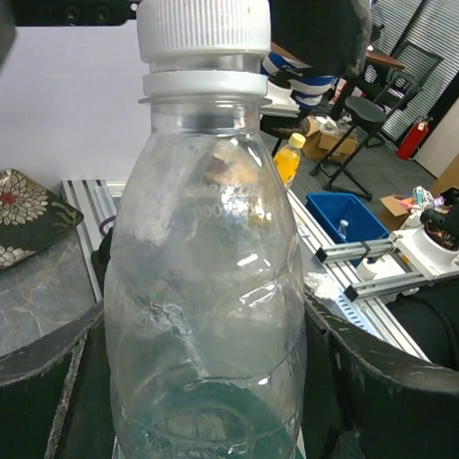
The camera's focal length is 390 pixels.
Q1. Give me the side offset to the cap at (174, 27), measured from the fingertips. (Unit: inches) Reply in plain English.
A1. I'd say 0.3 inches left.

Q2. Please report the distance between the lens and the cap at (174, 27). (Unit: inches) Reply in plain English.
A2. The cap at (174, 27) sits about 3.2 inches away.

